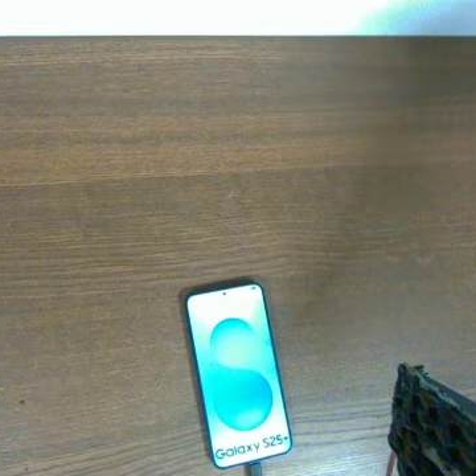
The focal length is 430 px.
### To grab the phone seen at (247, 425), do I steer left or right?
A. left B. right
B.

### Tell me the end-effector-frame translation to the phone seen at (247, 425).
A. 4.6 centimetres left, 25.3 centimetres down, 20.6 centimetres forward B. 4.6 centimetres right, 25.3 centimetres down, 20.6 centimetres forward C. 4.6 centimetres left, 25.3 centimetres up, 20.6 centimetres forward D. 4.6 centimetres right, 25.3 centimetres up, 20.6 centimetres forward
B.

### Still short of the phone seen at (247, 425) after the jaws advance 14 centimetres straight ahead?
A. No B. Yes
B.

